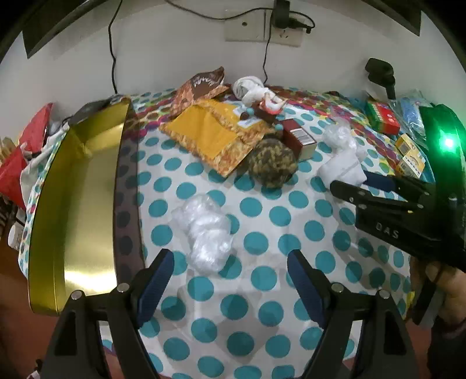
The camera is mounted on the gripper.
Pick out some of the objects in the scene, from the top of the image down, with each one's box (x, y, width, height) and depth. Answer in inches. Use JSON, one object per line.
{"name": "brown snack bag", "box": [170, 66, 59, 51], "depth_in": 10.4}
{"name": "white cloth", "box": [232, 76, 44, 31], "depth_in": 11.1}
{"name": "yellow snack bag", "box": [160, 99, 113, 78], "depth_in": 8.2}
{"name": "clear plastic wrap bundle", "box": [322, 117, 45, 45], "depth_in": 8.6}
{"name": "dark red small box", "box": [280, 119, 37, 41], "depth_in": 8.1}
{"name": "brown textured ball", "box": [248, 137, 50, 51], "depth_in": 6.6}
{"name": "clear plastic wrap bundle", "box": [172, 194, 61, 79], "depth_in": 5.8}

